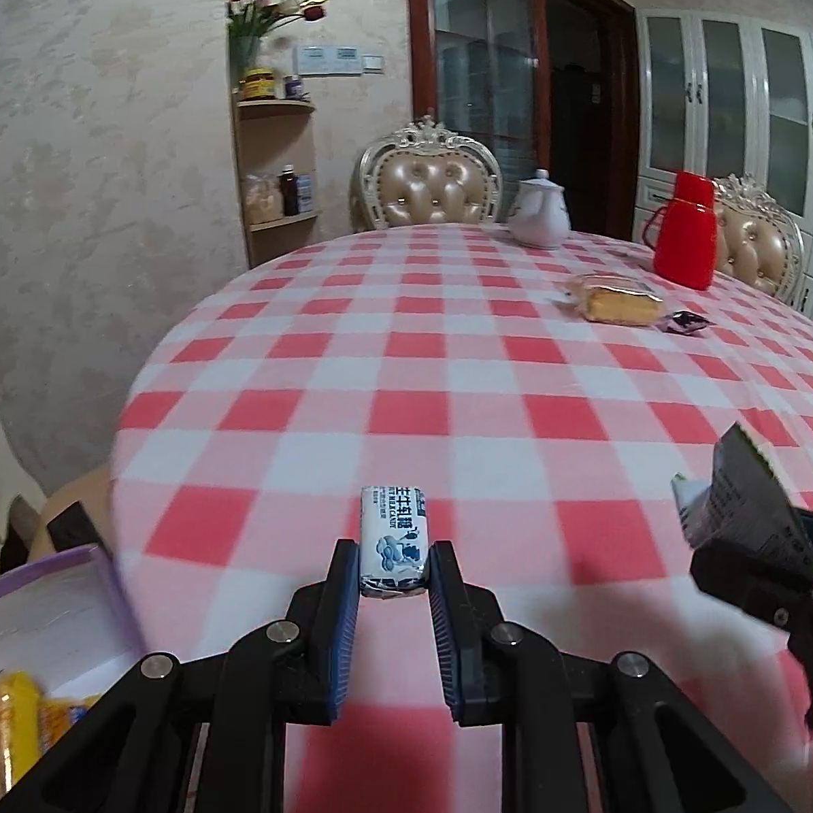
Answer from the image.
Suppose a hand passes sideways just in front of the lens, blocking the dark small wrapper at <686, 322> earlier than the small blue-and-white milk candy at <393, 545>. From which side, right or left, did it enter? right
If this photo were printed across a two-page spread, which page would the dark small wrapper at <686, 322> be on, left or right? right
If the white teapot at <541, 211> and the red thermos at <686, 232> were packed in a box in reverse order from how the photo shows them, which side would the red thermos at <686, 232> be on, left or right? left
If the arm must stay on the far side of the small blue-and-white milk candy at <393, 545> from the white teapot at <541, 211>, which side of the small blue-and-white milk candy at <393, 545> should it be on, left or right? left
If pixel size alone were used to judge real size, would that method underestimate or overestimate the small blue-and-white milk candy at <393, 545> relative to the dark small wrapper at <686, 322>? overestimate
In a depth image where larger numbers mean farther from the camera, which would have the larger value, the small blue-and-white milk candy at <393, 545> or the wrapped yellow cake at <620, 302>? the wrapped yellow cake
